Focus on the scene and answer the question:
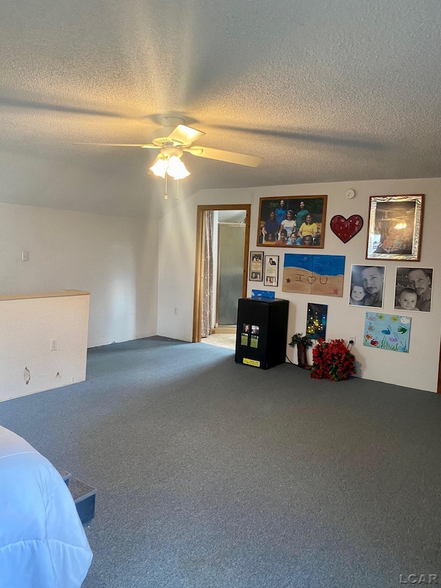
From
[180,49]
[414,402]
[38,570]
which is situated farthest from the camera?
[414,402]

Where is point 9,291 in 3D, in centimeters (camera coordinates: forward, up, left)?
(472, 2, 237)

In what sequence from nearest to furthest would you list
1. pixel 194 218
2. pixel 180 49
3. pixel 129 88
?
pixel 180 49 → pixel 129 88 → pixel 194 218

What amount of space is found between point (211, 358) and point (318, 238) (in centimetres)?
200

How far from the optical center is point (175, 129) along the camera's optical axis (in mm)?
2586

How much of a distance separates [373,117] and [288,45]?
1.06m

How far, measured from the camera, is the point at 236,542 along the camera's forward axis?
2.06 meters

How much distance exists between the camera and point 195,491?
2469mm

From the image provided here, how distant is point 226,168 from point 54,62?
2.49 m

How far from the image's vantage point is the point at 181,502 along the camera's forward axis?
92.9 inches

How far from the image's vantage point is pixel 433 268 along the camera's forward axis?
14.3 feet

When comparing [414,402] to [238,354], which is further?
[238,354]

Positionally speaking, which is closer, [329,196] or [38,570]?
[38,570]

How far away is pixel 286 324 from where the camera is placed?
5.29 metres

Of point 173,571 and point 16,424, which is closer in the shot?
point 173,571

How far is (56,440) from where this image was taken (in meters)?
3.00

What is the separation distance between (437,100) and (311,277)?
2957mm

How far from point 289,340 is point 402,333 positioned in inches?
53.7

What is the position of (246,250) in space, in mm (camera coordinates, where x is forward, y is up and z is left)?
(5637, 583, -347)

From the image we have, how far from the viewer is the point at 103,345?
5859 mm

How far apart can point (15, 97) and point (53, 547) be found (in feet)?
7.87

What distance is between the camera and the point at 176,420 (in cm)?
342

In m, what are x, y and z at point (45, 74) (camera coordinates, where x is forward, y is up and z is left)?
(2.17, 1.13, 0.90)
